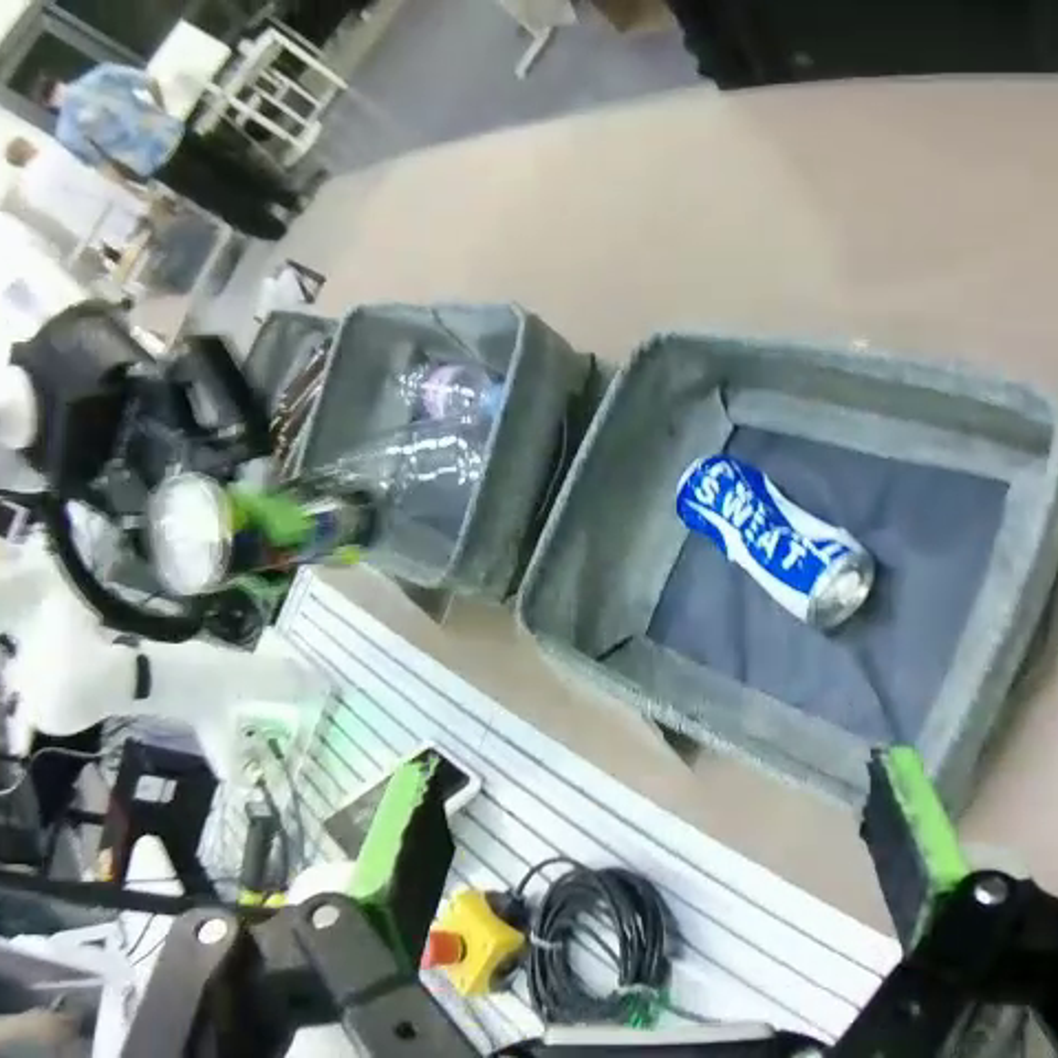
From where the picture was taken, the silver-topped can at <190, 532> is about 30.6 cm away.
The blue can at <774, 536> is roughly 4.9 cm across.
